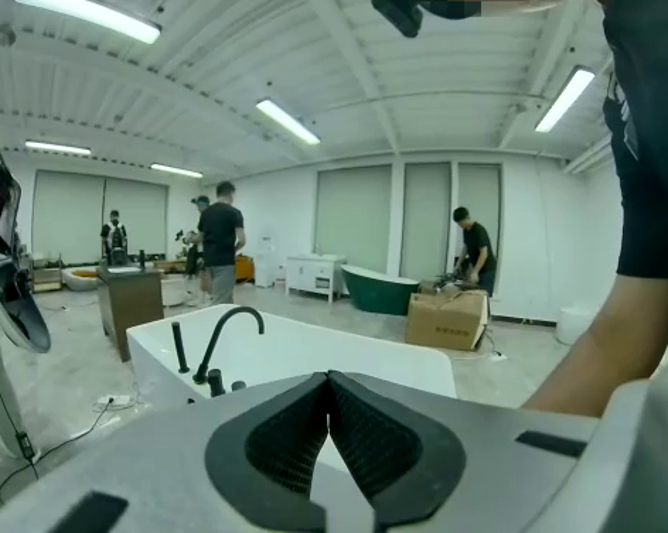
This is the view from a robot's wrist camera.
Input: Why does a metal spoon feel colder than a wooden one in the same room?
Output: Metal conducts heat away from your hand faster than wood does.
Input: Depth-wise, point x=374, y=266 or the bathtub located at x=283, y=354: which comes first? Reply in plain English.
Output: Of point x=374, y=266 and the bathtub located at x=283, y=354, the shallower in depth is the bathtub located at x=283, y=354.
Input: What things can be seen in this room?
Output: There are bathtubs, a black faucet, a cardboard box, a white cabinet, a brown counter, cables, ceiling lights and several people.
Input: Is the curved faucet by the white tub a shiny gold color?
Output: No, it is black.
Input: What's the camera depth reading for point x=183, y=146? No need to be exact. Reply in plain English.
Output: In camera coordinates, point x=183, y=146 has a depth of 330 cm.
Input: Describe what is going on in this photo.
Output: Several people are standing around a bright white room, and one of them is working over a cardboard box. The room holds bathtubs, cabinets and other furniture, with long lights on the ceiling. A gripper with dark jaws is at the bottom of the view, and someone's bare arm is at the right.
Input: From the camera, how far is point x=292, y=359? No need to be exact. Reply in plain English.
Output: From the lens, point x=292, y=359 is about 123 cm away.
